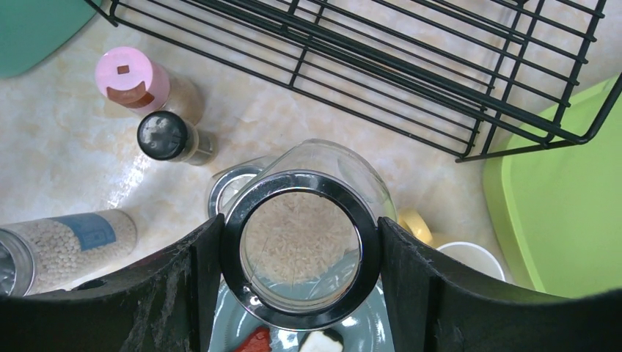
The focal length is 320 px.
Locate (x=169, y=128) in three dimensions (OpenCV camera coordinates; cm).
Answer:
(-11.5, -4.0, 25.5)

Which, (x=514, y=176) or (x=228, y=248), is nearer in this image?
(x=228, y=248)

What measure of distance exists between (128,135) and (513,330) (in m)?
0.396

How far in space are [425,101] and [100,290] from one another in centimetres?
36.7

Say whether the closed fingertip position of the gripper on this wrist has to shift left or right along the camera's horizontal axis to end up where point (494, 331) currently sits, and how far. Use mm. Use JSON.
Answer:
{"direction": "right", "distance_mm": 35}

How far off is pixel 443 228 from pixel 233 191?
0.812 ft

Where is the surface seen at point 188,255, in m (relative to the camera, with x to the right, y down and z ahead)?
(-0.037, 0.023, 0.096)

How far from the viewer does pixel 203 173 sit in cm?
35.9

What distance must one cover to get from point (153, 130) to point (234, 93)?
12.8cm

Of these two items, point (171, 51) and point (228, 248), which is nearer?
point (228, 248)

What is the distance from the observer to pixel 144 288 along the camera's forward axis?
0.069 metres

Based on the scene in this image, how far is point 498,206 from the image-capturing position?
319 mm

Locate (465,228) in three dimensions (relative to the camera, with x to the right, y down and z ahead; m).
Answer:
(0.180, 0.059, 0.368)

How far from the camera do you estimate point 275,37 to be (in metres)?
0.360

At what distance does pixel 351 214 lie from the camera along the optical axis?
4.95 inches

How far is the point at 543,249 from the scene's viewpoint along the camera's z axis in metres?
0.369

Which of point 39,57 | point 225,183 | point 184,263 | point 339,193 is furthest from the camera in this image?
point 39,57

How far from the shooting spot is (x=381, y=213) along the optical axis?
0.139 meters

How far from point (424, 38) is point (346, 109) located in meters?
0.125

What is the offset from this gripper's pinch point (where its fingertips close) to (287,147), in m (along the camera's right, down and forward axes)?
(-0.024, -0.056, 0.214)

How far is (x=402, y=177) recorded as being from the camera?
1.203 ft

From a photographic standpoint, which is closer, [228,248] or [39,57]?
[228,248]

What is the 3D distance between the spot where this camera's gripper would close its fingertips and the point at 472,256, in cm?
19.6

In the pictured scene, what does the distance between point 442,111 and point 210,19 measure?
0.942 ft

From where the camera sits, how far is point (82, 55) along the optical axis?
356 mm

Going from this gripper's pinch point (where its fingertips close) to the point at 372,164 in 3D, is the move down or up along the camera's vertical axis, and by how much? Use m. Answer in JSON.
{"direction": "up", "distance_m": 0.036}

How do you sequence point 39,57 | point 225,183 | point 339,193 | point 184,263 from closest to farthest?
point 184,263, point 339,193, point 225,183, point 39,57
